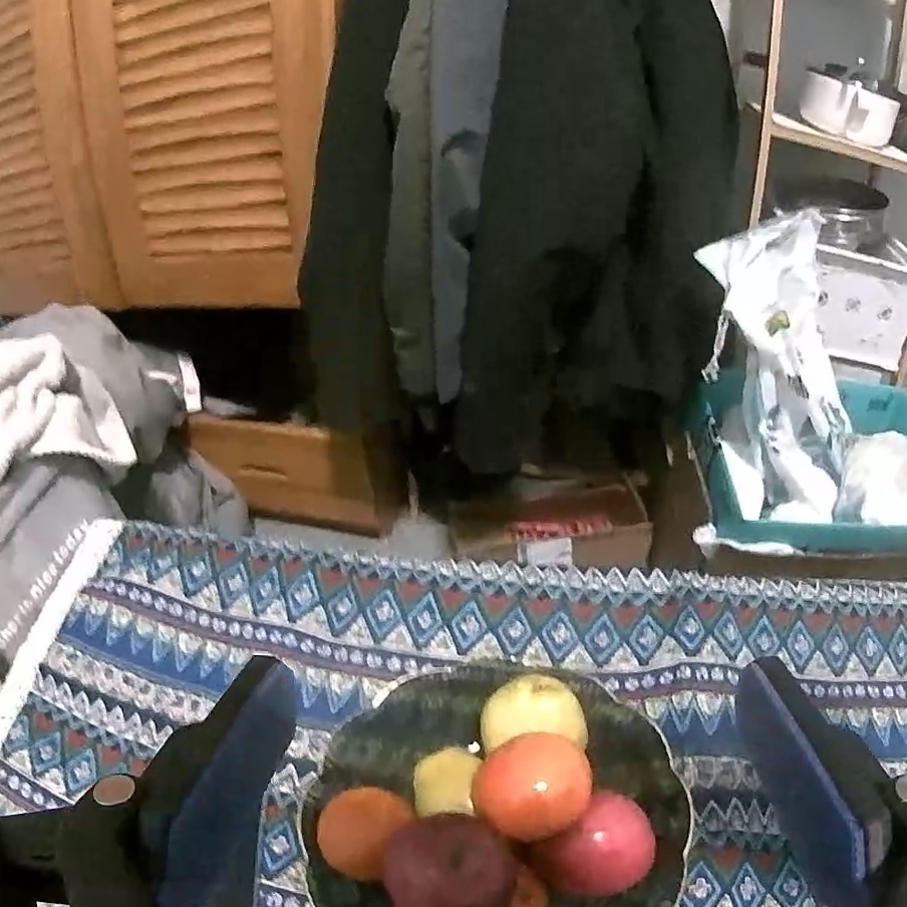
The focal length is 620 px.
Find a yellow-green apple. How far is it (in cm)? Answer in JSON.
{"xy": [533, 710], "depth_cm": 36.1}
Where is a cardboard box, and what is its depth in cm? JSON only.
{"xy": [548, 520], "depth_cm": 92.0}
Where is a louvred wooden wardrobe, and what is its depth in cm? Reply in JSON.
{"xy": [116, 68], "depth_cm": 50.7}
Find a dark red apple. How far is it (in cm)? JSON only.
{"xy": [447, 866], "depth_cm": 27.2}
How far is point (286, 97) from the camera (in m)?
0.54
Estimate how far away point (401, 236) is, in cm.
57.0
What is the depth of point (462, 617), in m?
0.48
